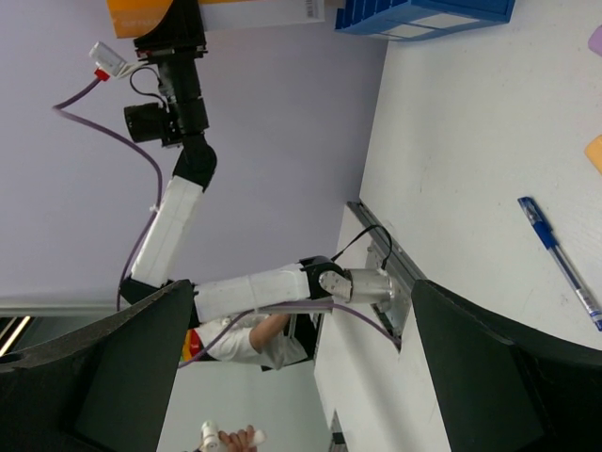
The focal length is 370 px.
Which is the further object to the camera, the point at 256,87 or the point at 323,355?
the point at 323,355

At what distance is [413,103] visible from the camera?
2.073 feet

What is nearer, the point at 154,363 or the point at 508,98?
the point at 154,363

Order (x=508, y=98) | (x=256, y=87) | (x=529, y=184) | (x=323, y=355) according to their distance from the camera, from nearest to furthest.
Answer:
(x=529, y=184), (x=508, y=98), (x=256, y=87), (x=323, y=355)

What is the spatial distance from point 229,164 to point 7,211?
0.485 meters

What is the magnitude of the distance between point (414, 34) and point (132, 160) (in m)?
0.600

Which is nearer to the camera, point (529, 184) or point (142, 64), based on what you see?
point (529, 184)

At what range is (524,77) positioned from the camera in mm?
396

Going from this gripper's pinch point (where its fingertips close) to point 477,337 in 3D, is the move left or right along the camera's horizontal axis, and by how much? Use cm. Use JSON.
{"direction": "right", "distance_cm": 4.6}

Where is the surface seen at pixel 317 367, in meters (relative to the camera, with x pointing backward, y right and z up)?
(-1.195, 0.038, -0.450)

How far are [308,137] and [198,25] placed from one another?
348 mm

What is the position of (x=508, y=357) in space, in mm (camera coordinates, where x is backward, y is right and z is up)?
(-81, 45, -28)

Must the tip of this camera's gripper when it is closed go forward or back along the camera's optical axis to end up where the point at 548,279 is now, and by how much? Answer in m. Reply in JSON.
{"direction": "forward", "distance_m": 0.210}

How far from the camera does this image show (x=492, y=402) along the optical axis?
88 millimetres

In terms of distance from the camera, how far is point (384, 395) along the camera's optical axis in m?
0.702

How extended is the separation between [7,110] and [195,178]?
44.9cm

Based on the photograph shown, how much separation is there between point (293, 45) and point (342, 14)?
13.7 centimetres

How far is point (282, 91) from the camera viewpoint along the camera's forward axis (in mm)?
767

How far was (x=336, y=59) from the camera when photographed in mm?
754

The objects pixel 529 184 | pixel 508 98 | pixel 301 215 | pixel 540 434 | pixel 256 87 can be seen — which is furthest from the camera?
pixel 301 215

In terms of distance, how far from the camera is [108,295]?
914 millimetres

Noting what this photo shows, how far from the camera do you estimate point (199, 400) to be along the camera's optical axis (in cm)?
215.9

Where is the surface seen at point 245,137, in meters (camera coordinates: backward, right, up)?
(-0.799, -0.129, 0.196)

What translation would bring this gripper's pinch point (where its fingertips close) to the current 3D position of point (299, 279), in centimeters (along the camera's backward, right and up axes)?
(-48.1, -0.8, -6.2)

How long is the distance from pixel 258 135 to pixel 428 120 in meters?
0.369

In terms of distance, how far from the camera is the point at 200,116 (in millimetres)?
568

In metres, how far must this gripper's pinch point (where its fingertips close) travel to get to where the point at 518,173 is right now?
0.352
